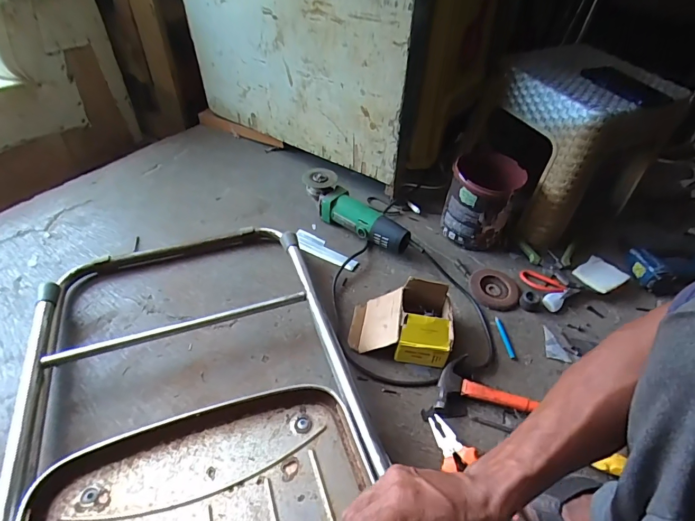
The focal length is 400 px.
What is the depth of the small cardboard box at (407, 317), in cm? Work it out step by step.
Opposite edges: (349, 329), (454, 329)
Actual size: about 17.4 cm
Size in the image = 454 - 349 = 105 px
Depth = focal length * actual size / size in the image = 400 * 17.4 / 105 = 66.3 cm
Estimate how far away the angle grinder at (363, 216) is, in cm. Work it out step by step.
Opposite edges: (302, 175), (402, 253)
Actual size: about 26.5 cm
Size in the image = sqrt((402 - 302)^2 + (253 - 175)^2) = 127 px
Depth = focal length * actual size / size in the image = 400 * 26.5 / 127 = 83.5 cm
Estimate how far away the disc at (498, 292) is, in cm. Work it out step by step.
Opposite edges: (470, 289), (520, 289)
Actual size: about 9.6 cm
Size in the image = 520 - 470 = 50 px
Depth = focal length * actual size / size in the image = 400 * 9.6 / 50 = 76.8 cm
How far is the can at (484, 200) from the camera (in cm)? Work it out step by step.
Opposite edges: (499, 153), (457, 244)
Actual size: about 21.0 cm
Size in the image = sqrt((499 - 457)^2 + (244 - 153)^2) = 100 px
Depth = focal length * actual size / size in the image = 400 * 21.0 / 100 = 84.0 cm
